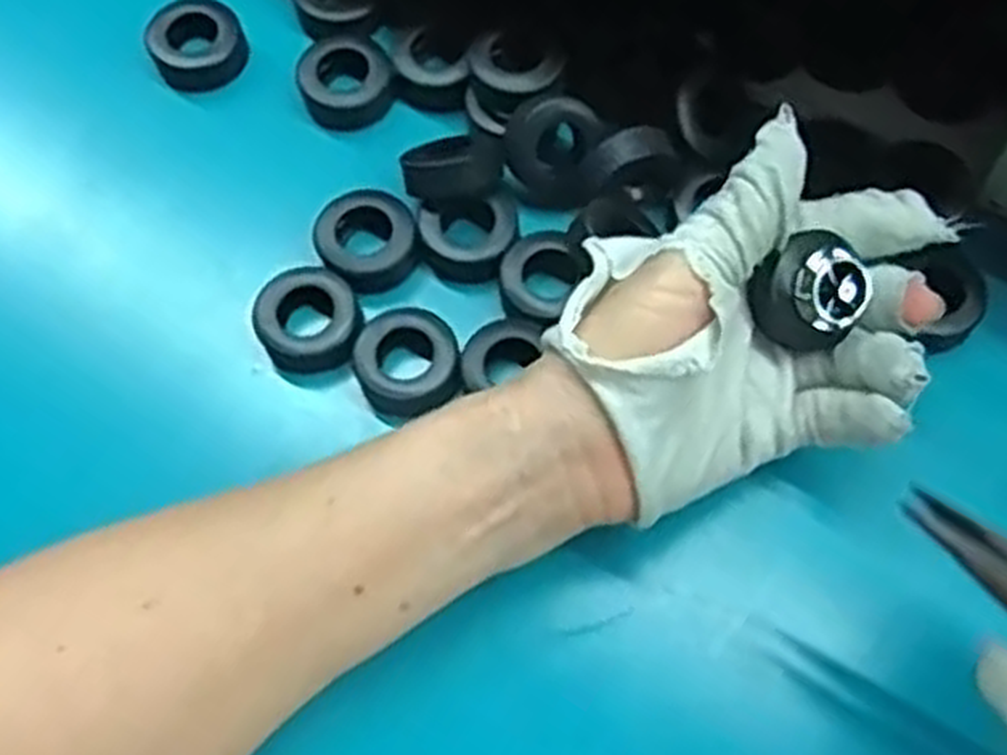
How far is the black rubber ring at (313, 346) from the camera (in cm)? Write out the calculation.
Endpoints: (251, 320), (362, 320)
Actual size ≈ 4.1 cm
Apparent size = 362 - 251 = 111 px
Focal length ≈ 1060 px
Depth = focal length × actual size / apparent size = 1060 × 4.1 / 111 = 39.2 cm
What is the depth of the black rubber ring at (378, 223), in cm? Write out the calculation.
Endpoints: (312, 241), (416, 241)
Actual size ≈ 3.9 cm
Apparent size = 416 - 312 = 104 px
Depth = focal length × actual size / apparent size = 1060 × 3.9 / 104 = 39.8 cm
